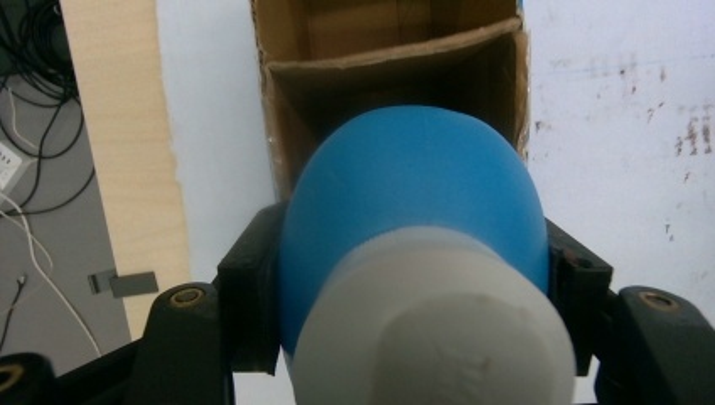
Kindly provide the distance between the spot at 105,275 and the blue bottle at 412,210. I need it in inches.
16.0 inches
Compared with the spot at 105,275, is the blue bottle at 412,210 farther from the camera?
no
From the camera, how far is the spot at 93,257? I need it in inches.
Looks like 40.5 inches.
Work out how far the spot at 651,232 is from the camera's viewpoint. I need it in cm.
30.9 centimeters or so.
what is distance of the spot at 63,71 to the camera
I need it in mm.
922 millimeters, roughly.
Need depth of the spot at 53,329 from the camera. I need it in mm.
The camera is 1070 millimeters from the spot at 53,329.
